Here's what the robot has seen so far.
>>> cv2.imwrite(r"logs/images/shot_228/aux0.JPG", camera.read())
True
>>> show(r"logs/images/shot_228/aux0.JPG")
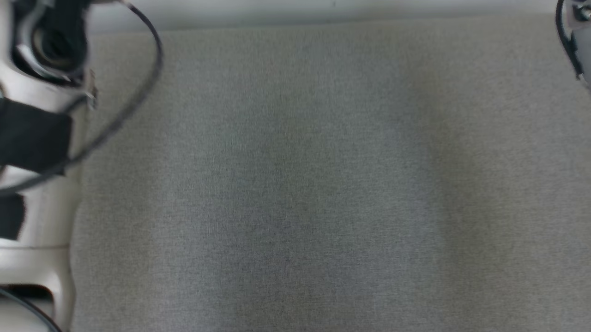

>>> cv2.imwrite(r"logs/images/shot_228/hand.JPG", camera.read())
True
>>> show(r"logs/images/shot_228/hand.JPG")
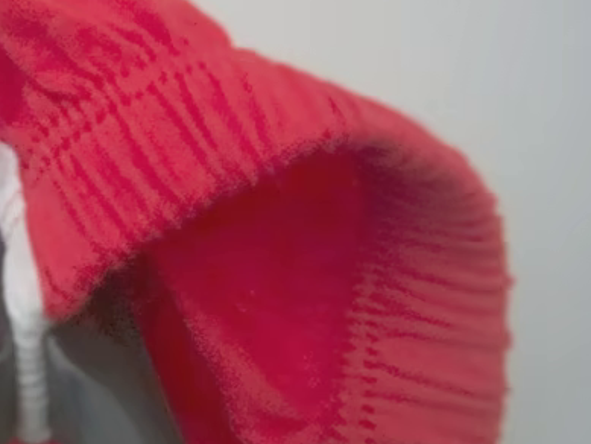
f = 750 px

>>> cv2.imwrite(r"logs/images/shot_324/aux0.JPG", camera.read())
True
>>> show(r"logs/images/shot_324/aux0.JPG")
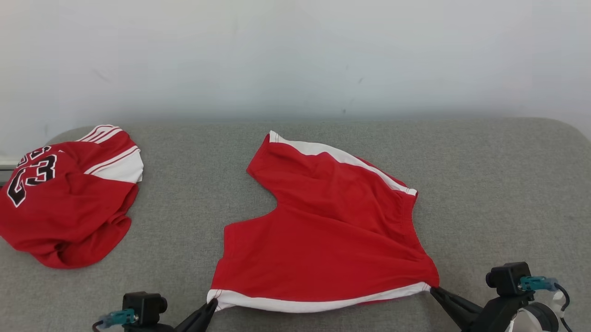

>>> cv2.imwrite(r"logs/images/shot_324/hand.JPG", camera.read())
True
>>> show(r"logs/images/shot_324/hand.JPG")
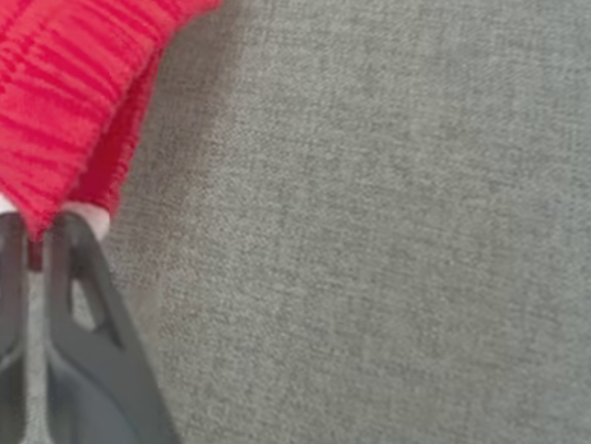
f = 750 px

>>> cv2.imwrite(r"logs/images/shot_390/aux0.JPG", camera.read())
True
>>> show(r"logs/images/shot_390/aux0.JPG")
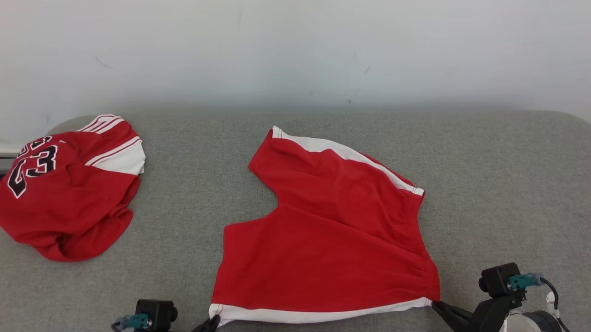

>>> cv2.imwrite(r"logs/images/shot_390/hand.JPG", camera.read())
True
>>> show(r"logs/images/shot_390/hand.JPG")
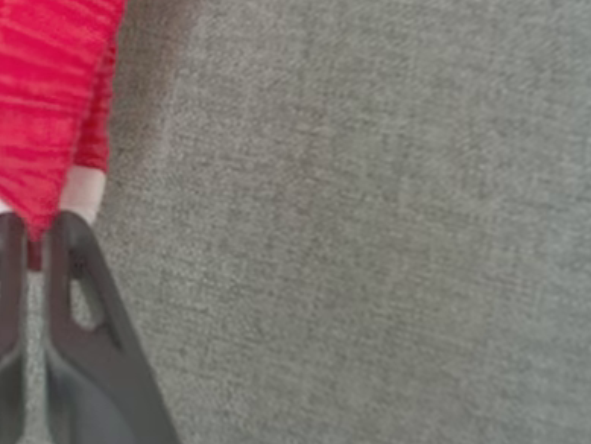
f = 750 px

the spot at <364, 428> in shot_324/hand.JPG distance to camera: 14 cm
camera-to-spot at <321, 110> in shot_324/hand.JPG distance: 15 cm
